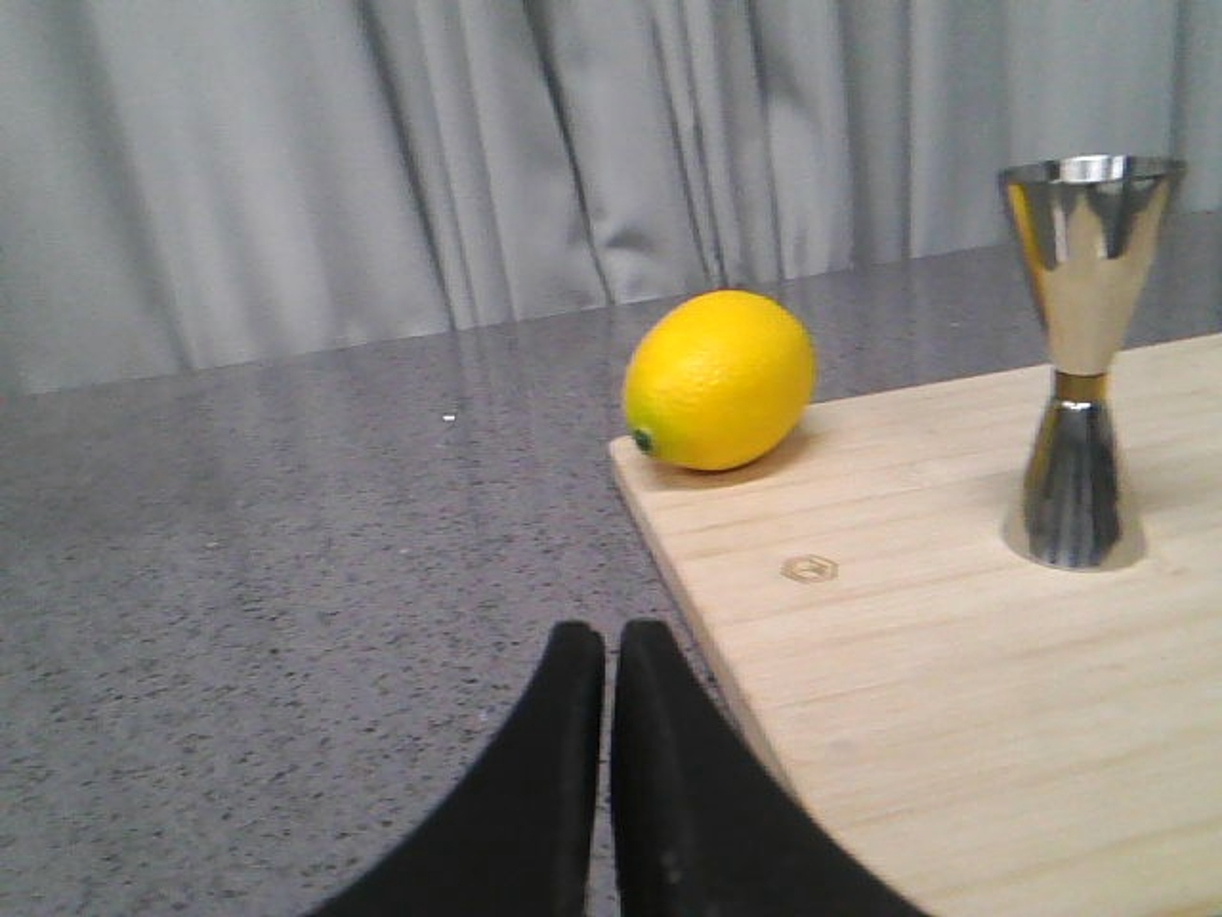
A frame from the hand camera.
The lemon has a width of 7.6 centimeters.
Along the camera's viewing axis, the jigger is 27.3 centimeters out.
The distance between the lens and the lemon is 34.1 centimeters.
